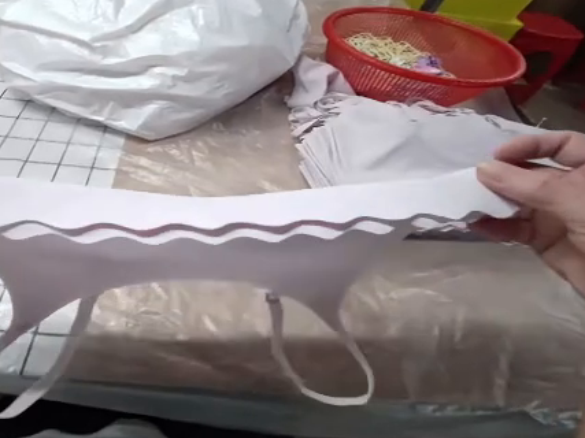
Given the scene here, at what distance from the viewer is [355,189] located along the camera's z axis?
0.233m

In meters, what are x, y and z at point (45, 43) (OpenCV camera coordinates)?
(-0.266, -0.252, 0.396)

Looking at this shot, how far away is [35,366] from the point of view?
0.319 metres

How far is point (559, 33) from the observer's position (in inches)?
83.57

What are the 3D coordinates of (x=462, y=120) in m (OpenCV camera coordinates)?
(0.192, -0.158, 0.565)

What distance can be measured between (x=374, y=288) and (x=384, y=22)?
2.193 feet

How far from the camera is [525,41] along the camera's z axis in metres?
2.200

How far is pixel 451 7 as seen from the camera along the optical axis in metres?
1.814

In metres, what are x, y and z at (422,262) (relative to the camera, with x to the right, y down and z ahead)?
(0.126, 0.056, 0.523)

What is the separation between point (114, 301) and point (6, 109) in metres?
0.370

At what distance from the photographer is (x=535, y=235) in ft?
0.927

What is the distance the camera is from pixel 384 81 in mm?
724

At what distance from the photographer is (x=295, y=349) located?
1.343 ft

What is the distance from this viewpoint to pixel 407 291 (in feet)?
1.591
